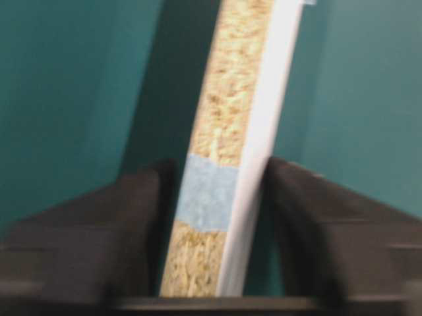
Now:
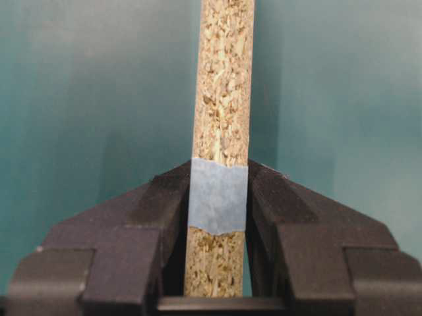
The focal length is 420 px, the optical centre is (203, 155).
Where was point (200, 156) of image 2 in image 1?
moved
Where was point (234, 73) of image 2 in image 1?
moved
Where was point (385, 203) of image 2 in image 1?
out of view
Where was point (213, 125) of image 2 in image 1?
moved
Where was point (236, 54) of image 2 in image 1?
moved
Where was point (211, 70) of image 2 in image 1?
moved
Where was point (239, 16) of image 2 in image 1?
moved
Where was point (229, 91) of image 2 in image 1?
moved
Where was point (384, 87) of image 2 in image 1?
out of view
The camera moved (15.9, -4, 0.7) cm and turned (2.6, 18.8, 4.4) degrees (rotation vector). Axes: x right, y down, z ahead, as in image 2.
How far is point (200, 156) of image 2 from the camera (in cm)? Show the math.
Match in image 1: it moved, so can't triangulate
Depth by eye ≈ 10.7 cm
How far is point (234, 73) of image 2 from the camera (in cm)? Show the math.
Match in image 1: it moved, so can't triangulate
Depth by eye ≈ 11.2 cm
